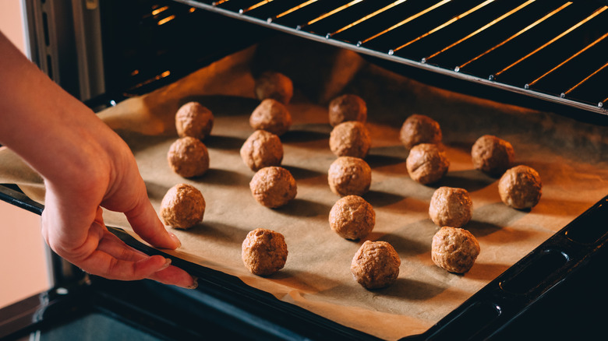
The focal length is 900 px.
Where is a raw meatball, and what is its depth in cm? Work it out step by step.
Pixel: (376, 265)
Edges: (355, 279), (395, 251)
Size in pixels = √((395 − 355)² + (279 − 251)²) = 49 px
Physical size ≈ 3.9 cm
Depth = focal length × physical size / size in pixels = 900 × 3.9 / 49 = 71.6 cm
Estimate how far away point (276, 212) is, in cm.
81.3
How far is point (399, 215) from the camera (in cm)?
80.6
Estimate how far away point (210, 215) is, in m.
0.802
